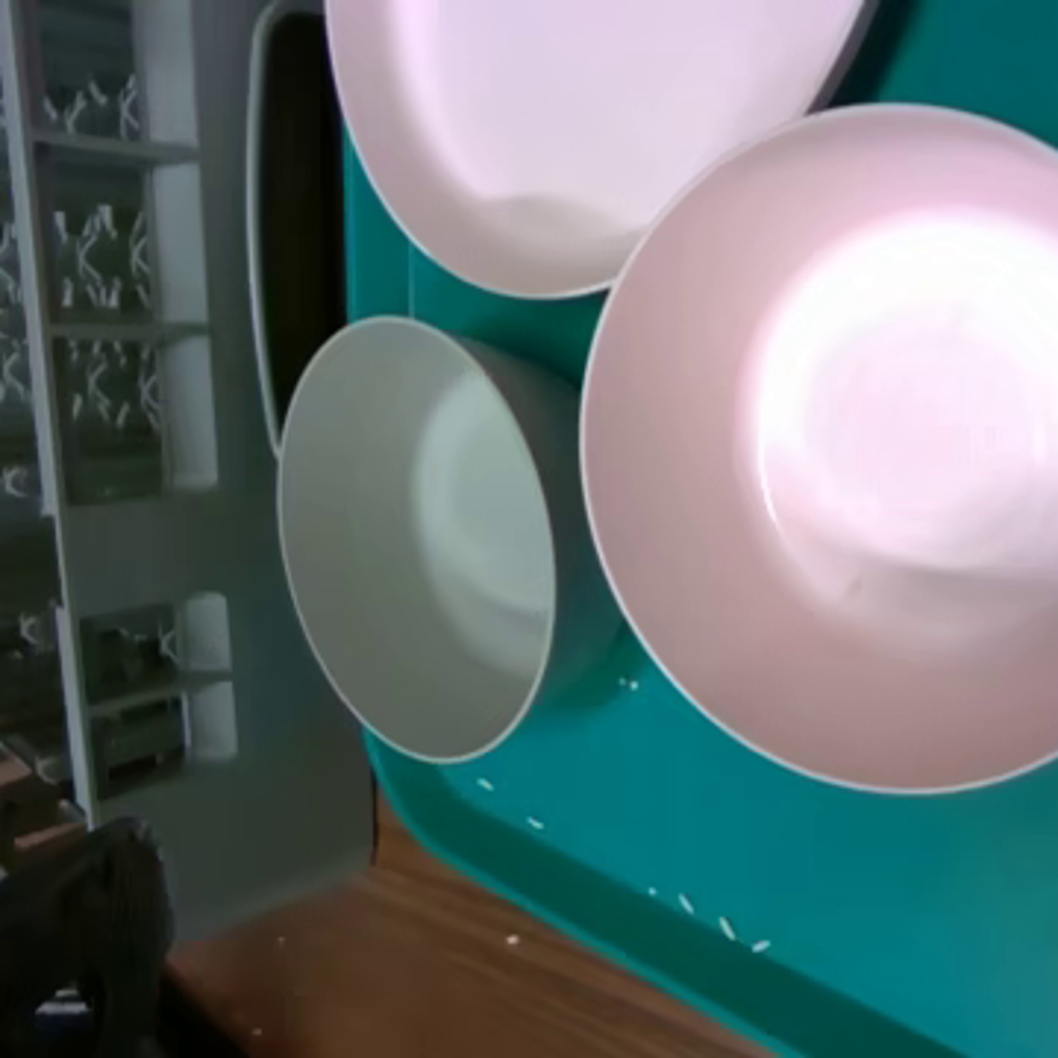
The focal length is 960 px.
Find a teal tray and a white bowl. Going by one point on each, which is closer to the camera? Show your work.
Teal tray: at (903, 894), depth ~ 22.7 cm
White bowl: at (903, 421), depth ~ 20.6 cm
Compare the depths: 20.6 < 22.7
Closer to the camera: white bowl
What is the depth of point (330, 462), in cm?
29.4
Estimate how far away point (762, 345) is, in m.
0.212
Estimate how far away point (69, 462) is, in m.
0.281
